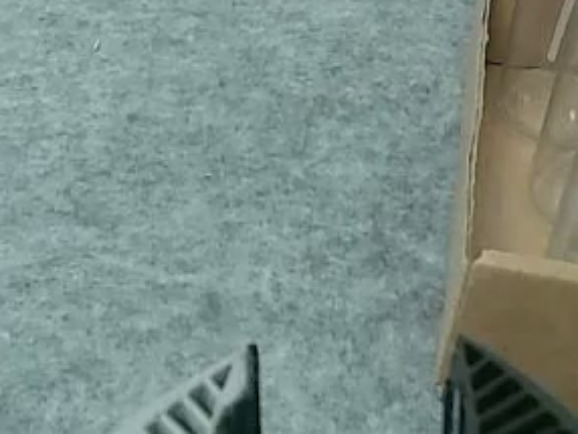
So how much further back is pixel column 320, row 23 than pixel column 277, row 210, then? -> 7.7 cm.
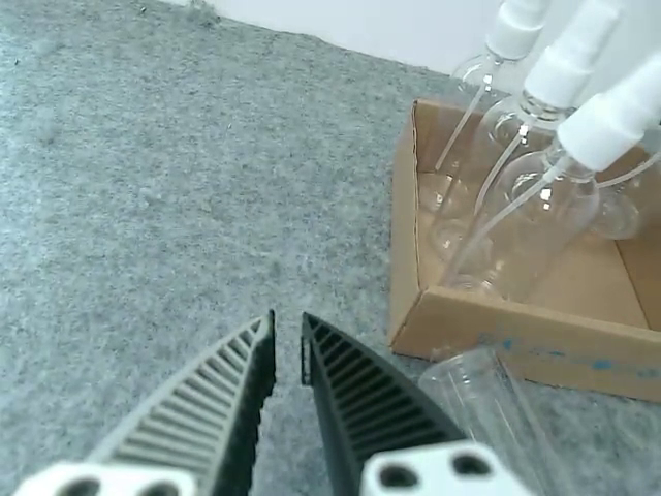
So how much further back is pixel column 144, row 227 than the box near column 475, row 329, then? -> 5.5 cm.
